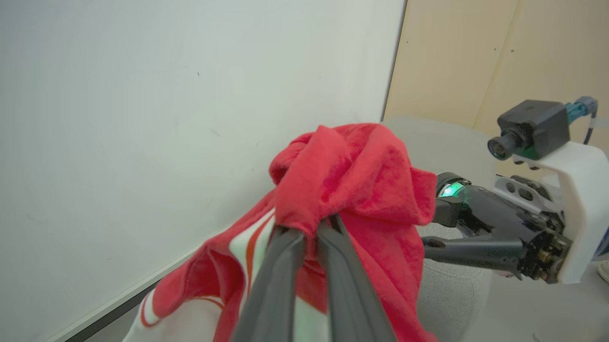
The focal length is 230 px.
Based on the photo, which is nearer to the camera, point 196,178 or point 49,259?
point 49,259

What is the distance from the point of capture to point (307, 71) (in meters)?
0.95

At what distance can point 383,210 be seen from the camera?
0.11 m

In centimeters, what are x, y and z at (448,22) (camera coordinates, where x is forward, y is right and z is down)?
(134.1, 85.7, -95.6)

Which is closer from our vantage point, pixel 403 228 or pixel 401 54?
pixel 403 228

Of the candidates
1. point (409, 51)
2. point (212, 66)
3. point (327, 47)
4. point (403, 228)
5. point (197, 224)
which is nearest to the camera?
point (403, 228)

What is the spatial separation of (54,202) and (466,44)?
6.326ft

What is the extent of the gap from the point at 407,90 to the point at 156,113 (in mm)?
1577

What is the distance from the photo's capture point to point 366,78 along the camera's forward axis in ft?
4.57

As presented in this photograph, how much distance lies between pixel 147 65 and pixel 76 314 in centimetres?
62.8

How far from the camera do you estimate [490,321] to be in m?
0.68

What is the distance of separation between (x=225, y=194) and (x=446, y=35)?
157.8 centimetres

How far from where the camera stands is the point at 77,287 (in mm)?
525

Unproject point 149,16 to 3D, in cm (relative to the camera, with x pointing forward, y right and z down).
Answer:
(48.2, -33.6, -35.8)

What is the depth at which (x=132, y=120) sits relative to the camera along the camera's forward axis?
51.8 cm

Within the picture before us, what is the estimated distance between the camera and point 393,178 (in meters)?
0.11

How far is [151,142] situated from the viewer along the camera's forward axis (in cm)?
56.6

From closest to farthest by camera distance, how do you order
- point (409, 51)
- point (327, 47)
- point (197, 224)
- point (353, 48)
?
point (197, 224)
point (327, 47)
point (353, 48)
point (409, 51)

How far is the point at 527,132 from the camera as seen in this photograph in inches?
6.04

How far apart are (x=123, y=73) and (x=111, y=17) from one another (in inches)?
4.11

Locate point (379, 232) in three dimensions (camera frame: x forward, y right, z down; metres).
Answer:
(0.116, 0.038, 0.026)

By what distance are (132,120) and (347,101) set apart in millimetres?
1055
